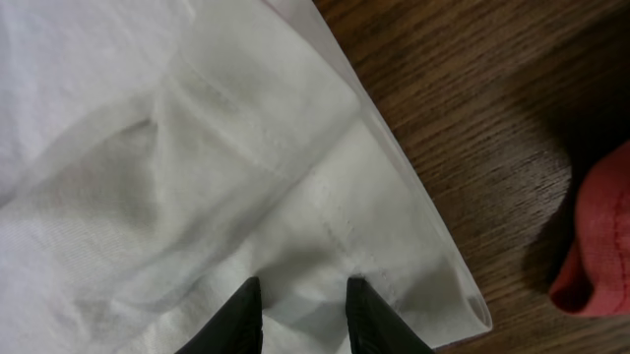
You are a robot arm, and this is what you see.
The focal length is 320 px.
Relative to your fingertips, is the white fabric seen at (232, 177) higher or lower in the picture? In the picture, the white fabric seen at (232, 177) appears higher than the fingertips.
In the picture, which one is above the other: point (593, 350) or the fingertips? In the picture, the fingertips are above point (593, 350).
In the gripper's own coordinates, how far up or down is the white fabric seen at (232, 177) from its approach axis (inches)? A correction of 1.3 inches up.
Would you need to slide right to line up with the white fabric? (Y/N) N.
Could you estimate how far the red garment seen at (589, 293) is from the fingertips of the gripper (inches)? Something like 2.8 inches.
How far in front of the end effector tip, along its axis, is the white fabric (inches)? 0.4 inches forward.
